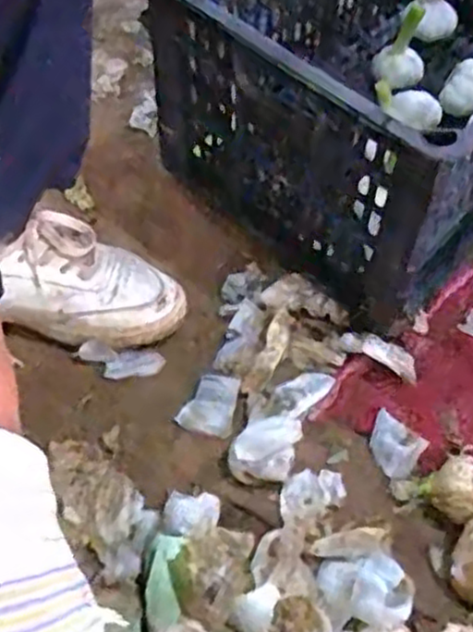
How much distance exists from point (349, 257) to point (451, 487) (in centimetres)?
20.6

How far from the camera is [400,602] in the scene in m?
0.476

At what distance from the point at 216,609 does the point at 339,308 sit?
10.85 inches

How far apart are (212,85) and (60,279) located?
199 millimetres

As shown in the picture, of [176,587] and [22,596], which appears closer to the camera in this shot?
[22,596]

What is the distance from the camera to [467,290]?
2.145 feet

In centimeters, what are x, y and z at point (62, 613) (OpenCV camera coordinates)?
(-5.4, 9.2, 25.3)

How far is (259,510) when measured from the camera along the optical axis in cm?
53.2

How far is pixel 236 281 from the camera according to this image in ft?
2.203

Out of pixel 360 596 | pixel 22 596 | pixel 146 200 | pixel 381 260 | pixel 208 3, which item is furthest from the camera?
pixel 146 200

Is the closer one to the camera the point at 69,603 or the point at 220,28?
the point at 69,603

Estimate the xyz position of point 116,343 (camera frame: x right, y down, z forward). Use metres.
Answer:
(-0.094, 0.020, 0.607)

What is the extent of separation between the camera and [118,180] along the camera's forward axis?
2.462 feet

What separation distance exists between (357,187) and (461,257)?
160mm

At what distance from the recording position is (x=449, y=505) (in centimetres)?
51.8

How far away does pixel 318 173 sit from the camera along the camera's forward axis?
0.582m

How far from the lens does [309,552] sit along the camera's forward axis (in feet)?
1.675

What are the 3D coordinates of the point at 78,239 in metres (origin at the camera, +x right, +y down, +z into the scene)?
(-0.123, -0.062, 0.594)

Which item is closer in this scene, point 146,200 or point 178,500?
point 178,500

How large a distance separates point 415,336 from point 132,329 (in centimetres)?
24.0

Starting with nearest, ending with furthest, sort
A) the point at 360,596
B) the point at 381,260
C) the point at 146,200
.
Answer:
the point at 360,596 < the point at 381,260 < the point at 146,200

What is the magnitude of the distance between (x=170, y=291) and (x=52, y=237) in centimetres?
10.1

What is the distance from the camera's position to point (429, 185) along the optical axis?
49.0cm
